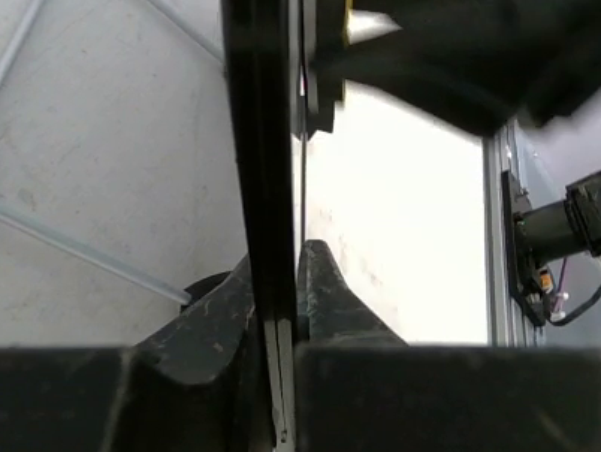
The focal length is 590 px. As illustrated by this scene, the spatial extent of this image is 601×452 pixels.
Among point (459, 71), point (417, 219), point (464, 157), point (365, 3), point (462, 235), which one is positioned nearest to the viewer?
point (459, 71)

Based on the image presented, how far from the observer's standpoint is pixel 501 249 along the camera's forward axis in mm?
597

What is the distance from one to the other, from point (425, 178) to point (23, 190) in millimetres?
367

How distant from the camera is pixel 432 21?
7.61 inches

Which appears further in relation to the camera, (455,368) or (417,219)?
(417,219)

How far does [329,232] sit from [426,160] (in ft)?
0.684

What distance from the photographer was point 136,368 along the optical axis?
1.60 inches

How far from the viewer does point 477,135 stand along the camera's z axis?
0.228 meters

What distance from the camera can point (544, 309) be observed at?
0.626 metres

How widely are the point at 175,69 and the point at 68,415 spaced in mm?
275

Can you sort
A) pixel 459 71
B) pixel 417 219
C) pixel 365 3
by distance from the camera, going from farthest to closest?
pixel 417 219 > pixel 365 3 > pixel 459 71

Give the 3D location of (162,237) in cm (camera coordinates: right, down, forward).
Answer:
(-5.7, 0.4, 24.7)

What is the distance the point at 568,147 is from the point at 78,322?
0.887 metres

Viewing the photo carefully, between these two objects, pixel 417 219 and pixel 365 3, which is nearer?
pixel 365 3

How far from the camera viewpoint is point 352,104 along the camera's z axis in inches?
17.26

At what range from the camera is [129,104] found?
0.839 ft

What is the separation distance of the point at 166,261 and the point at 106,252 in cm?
2.9

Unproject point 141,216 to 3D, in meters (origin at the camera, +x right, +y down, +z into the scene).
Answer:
(-0.065, -0.004, 0.241)

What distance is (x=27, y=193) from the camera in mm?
204

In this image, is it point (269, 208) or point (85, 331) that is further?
point (85, 331)

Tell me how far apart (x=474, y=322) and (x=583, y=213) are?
0.686ft

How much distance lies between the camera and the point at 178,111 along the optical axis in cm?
28.0

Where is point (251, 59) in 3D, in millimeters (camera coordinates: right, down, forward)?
(-5, -16, 56)
